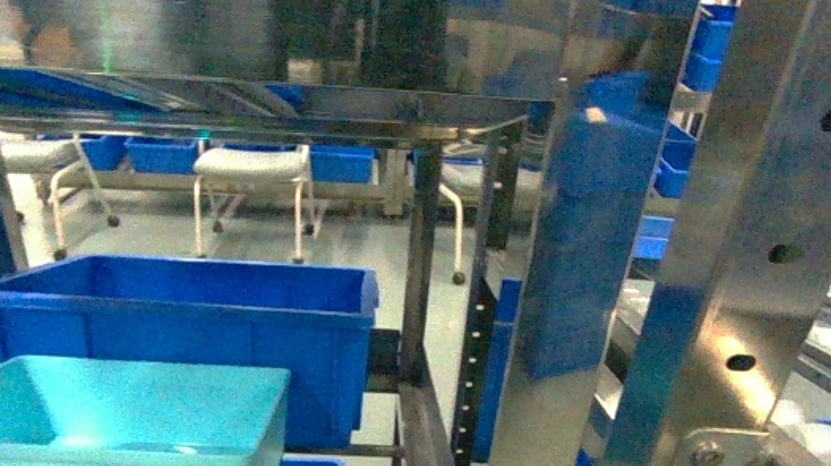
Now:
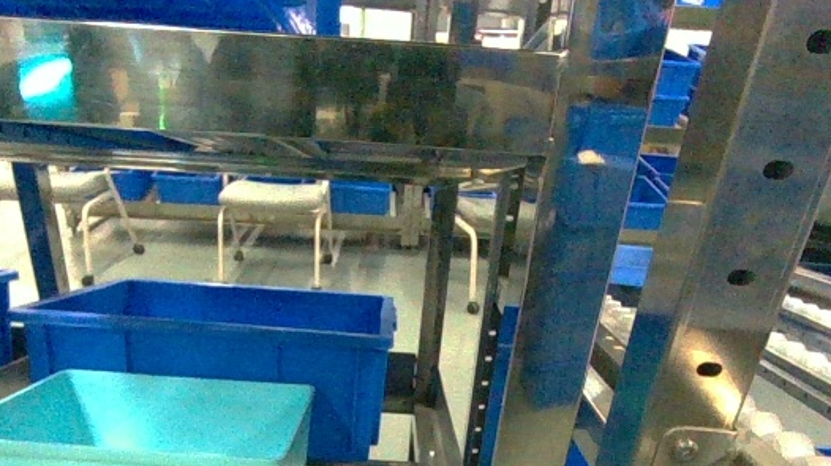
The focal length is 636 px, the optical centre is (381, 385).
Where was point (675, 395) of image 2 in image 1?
[699, 391]
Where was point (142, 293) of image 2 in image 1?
[110, 269]
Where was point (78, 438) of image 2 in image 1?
[32, 433]
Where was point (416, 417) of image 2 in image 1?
[401, 397]
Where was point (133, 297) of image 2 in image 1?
[99, 275]
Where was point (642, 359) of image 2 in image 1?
[660, 349]
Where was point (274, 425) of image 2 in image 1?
[247, 414]
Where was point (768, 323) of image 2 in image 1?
[813, 308]
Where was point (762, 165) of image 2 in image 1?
[821, 113]
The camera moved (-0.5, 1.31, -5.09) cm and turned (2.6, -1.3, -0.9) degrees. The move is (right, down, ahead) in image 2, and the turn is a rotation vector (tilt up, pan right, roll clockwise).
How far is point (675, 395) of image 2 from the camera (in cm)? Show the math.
Same point in image 1: (699, 391)
Lens distortion: small
Without the rotation = (699, 391) rotated by (-2.6, 1.3, 0.9) degrees = (717, 425)
Parallax in x = 717 − 675 = 42 px
Pixels from centre = 717 − 381 = 336 px
Depth = (focal length × move right − pixels from centre × move ahead) ÷ parallax = (636 × (-0.5) − 336 × (-5.09)) ÷ 42 = (-318 − (-1710.24)) ÷ 42 = 1392.24 ÷ 42 = 33.1 cm
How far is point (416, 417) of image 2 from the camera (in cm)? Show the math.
Same point in image 1: (401, 397)
Lens distortion: small
Without the rotation = (401, 397) rotated by (-2.6, 1.3, 0.9) degrees = (415, 426)
Parallax in y = 426 − 417 = 9 px, too small to triangulate
Depth by eye ≈ 97.7 cm
